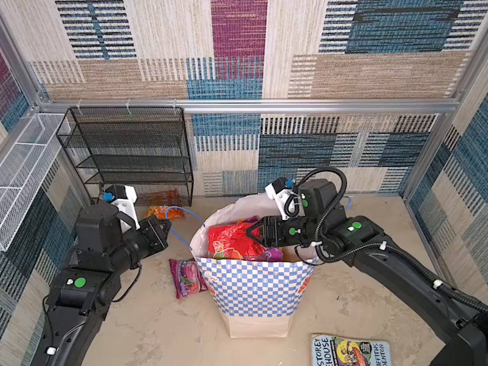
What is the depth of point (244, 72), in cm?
92.2
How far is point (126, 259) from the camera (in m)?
0.566
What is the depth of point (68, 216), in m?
1.136
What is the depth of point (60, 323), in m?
0.445
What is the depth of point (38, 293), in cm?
94.6
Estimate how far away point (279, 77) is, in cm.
93.5
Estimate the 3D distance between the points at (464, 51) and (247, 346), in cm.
98.1
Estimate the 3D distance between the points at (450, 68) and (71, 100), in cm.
107.3
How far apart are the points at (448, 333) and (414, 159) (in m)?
0.883
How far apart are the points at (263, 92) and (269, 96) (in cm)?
2.3
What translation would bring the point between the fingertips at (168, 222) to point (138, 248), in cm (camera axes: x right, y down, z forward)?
-3.0, 5.0, -12.0
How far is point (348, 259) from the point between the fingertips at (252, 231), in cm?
26.0
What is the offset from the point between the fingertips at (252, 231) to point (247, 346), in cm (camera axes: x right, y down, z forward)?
-0.9, 30.8, 9.9
